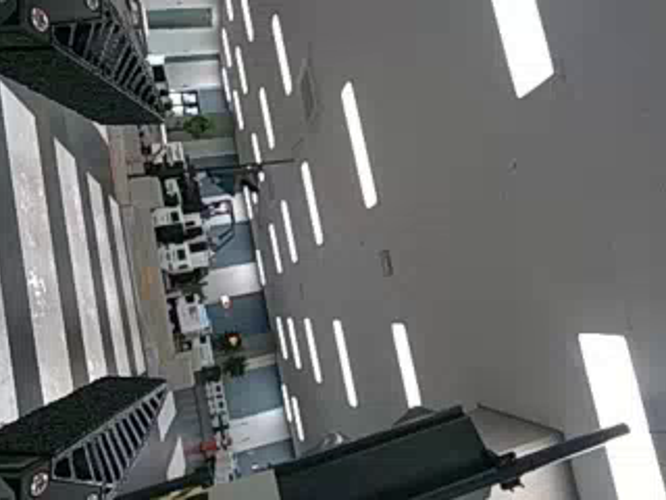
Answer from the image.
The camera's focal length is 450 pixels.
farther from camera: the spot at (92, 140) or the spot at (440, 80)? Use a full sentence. In this photo, of the spot at (92, 140) and the spot at (440, 80), the more distant one is the spot at (92, 140).
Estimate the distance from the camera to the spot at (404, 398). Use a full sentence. The camera's distance to the spot at (404, 398) comes out to 4.56 m.
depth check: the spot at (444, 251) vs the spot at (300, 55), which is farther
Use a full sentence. Of the spot at (444, 251) and the spot at (300, 55), the more distant from the viewpoint is the spot at (300, 55).
